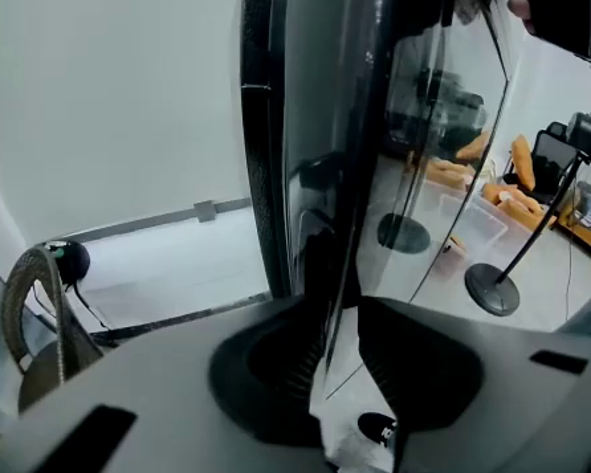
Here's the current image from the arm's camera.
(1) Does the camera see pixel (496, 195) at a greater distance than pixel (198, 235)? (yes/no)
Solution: yes
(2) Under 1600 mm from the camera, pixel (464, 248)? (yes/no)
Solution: yes
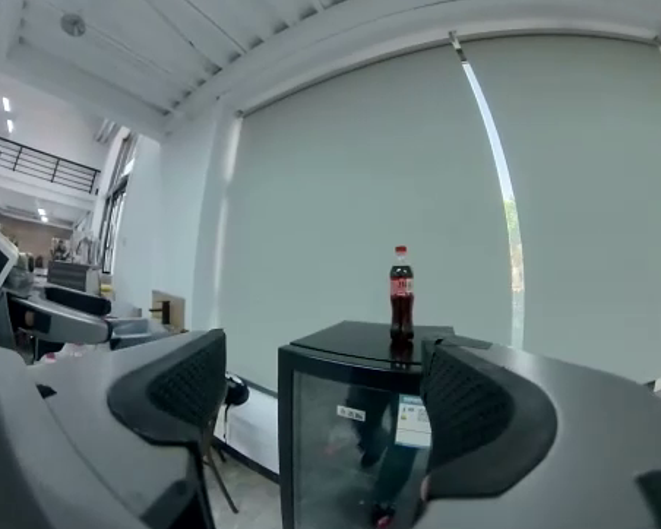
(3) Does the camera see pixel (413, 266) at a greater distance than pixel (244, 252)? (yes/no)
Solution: no
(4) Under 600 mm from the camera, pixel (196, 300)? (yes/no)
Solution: no
